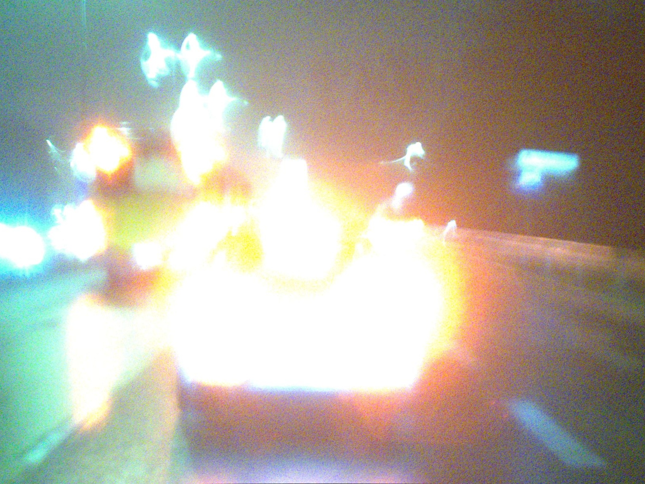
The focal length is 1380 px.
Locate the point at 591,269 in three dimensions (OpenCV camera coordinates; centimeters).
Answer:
(675, 67, 3465)

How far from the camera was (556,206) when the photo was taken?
3969 cm

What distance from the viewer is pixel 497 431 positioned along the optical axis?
998 centimetres

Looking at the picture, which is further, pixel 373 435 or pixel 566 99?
pixel 566 99

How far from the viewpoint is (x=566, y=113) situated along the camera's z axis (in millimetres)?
39569

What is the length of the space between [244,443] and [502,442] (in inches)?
70.5

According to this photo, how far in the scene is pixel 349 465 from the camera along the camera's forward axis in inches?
340

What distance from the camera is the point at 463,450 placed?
907 centimetres

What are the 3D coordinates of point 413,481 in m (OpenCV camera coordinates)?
(0.53, 1.40, 8.13)

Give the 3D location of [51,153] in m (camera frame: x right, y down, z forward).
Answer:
(-8.34, -2.69, 42.44)

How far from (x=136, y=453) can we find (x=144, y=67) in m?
34.6

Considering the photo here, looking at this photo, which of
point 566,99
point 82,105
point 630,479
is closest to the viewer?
point 630,479

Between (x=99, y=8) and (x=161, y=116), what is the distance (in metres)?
3.74

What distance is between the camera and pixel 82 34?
42.3 metres

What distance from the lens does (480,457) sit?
29.1 feet

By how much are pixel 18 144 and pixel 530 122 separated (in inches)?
608

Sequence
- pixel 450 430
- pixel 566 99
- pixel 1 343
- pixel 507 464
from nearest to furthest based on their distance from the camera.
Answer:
pixel 507 464 < pixel 450 430 < pixel 1 343 < pixel 566 99

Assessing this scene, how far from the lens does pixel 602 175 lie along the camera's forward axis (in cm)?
3958

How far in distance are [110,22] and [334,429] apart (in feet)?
114

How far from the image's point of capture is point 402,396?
905cm

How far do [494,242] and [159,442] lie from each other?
3123 cm

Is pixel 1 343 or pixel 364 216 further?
pixel 1 343

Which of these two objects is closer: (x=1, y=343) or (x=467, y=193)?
(x=1, y=343)
